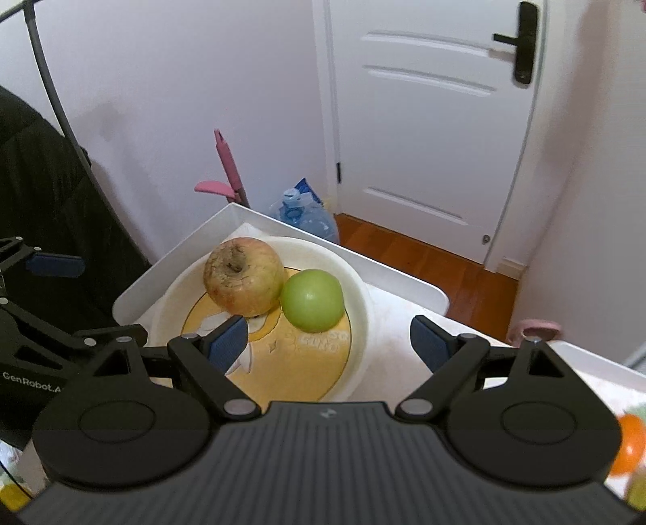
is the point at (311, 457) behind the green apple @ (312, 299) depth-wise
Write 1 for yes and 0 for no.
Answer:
0
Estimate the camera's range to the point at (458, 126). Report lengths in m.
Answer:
0.912m
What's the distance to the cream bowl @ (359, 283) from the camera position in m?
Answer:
0.259m
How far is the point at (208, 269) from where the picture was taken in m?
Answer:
0.245m
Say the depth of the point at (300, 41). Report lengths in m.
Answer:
0.896m
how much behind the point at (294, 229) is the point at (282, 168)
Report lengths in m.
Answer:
0.812m
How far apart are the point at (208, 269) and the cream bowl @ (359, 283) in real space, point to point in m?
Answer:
0.132m
